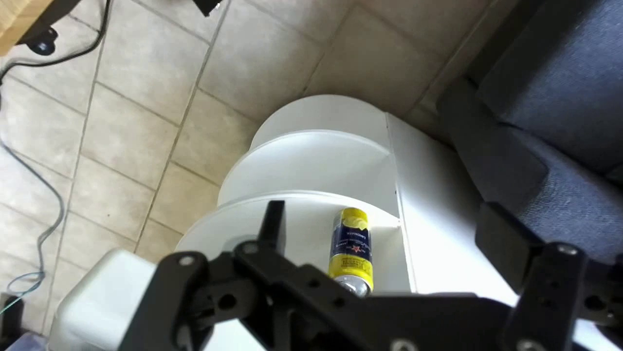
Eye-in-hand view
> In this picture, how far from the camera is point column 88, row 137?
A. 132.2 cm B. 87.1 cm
A
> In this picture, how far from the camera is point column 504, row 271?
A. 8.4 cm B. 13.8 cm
B
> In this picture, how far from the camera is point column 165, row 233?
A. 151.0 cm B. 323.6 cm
A
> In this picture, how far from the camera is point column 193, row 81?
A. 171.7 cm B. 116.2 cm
B
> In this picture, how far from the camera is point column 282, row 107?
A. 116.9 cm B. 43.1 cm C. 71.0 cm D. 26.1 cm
A
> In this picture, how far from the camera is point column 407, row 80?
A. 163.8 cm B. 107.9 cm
B
